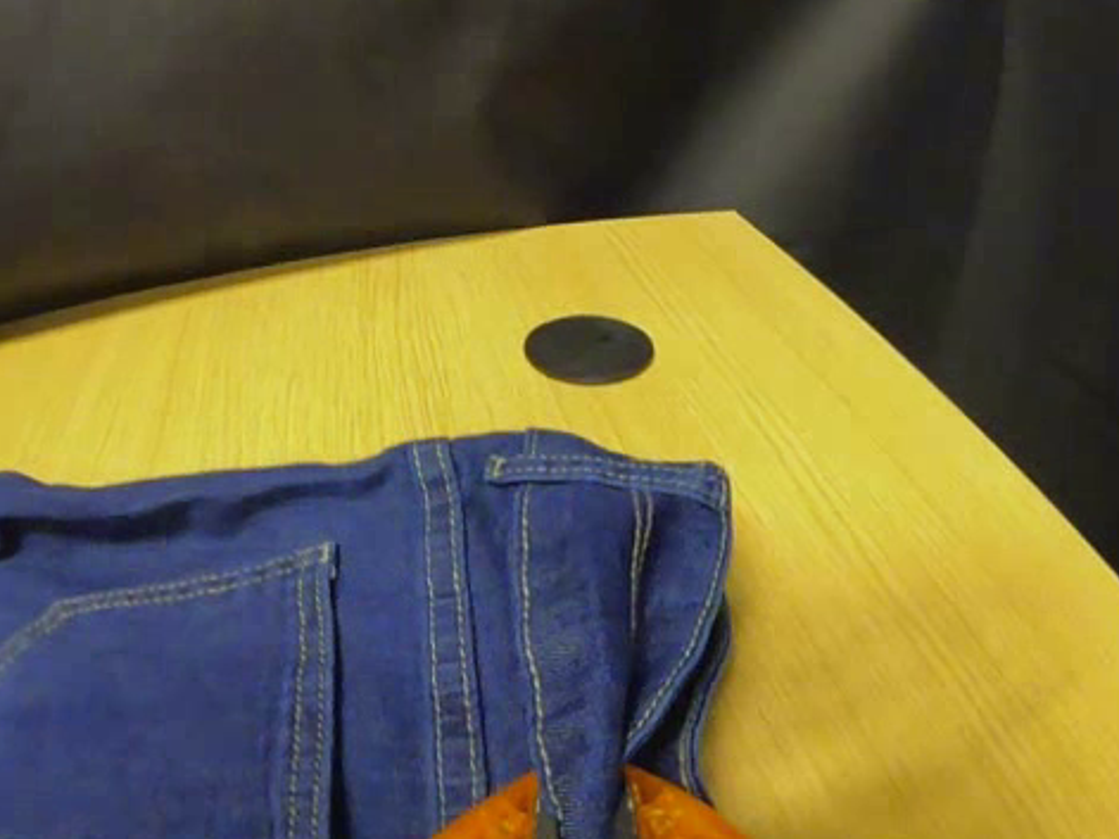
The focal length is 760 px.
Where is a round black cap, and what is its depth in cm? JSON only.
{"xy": [588, 348], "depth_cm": 34.1}
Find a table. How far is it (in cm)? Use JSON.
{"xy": [965, 578], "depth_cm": 23.5}
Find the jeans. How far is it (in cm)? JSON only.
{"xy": [395, 650], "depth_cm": 18.4}
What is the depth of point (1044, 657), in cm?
20.6
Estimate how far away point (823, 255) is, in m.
0.500
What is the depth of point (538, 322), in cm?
36.2
